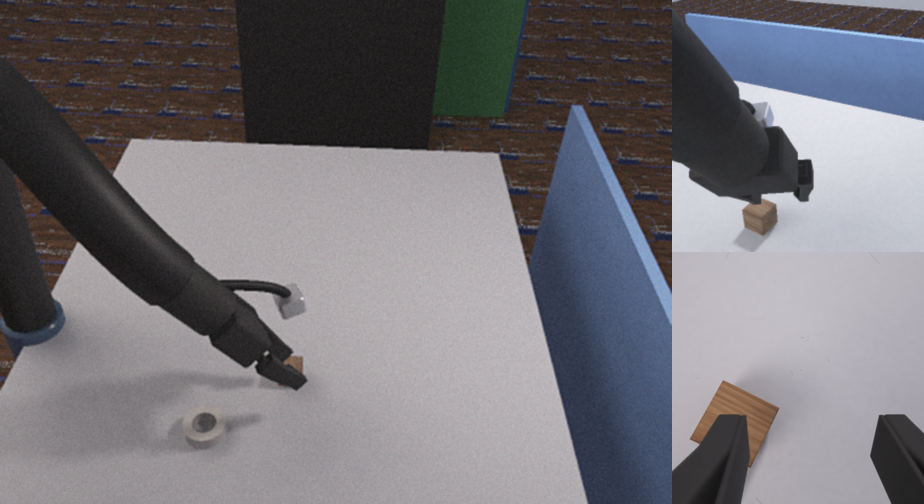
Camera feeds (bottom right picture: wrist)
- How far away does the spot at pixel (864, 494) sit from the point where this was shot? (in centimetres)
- 14.5 centimetres
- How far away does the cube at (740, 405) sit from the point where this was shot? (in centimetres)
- 10.9 centimetres
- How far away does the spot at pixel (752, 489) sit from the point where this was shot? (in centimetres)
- 13.3 centimetres
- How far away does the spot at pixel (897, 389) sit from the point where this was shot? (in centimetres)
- 16.3 centimetres
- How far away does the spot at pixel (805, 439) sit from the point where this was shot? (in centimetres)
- 14.4 centimetres
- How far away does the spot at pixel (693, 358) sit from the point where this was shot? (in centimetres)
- 13.8 centimetres
